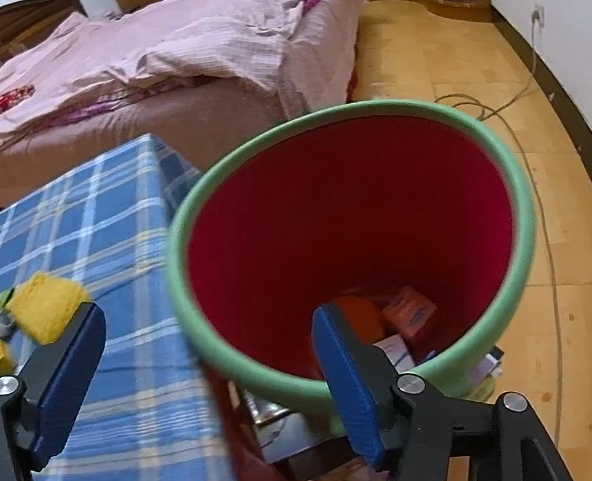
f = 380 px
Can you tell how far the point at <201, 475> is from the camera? 159 mm.
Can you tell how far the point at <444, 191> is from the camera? 308 mm.
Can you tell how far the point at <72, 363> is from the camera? 82 mm.
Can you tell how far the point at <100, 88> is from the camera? 878 mm.
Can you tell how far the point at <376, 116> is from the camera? 305 mm.
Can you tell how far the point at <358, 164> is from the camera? 339 mm.
